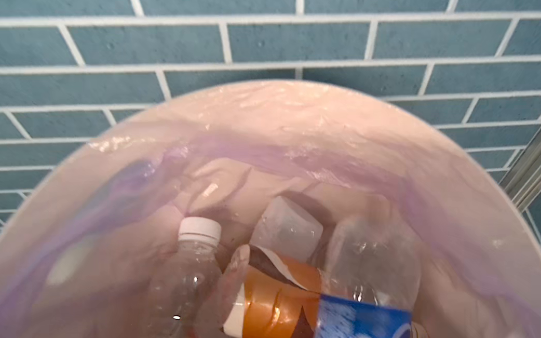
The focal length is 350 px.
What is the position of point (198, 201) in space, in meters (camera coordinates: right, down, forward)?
(-0.056, 0.025, 0.286)

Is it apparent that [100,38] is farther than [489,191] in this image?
Yes

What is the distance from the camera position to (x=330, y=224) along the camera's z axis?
304 millimetres

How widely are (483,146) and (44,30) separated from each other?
46.4 centimetres

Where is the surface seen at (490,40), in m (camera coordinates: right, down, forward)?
(0.203, -0.111, 0.309)

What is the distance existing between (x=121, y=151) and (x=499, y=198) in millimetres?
215

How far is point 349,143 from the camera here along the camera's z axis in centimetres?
25.0

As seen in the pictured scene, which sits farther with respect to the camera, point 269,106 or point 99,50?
point 99,50

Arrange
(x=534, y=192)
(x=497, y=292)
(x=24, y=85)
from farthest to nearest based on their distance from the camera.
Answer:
(x=534, y=192) > (x=24, y=85) > (x=497, y=292)

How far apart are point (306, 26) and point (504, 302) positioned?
0.788ft

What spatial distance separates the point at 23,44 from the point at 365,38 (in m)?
0.29

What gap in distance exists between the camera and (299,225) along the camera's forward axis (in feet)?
0.95

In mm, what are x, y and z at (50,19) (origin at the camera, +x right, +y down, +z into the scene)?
(-171, -109, 302)

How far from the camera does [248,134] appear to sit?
26.2 centimetres

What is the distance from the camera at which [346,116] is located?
0.24m

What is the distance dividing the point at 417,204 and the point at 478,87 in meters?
0.19

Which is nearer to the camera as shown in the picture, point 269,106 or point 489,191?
point 489,191

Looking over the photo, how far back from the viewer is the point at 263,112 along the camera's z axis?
250 mm

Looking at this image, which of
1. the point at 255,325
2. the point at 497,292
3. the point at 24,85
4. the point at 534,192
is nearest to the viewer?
the point at 497,292

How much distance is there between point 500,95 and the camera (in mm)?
356

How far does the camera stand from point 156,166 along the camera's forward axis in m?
0.24

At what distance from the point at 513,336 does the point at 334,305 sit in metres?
0.10

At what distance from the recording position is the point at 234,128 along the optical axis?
257 mm
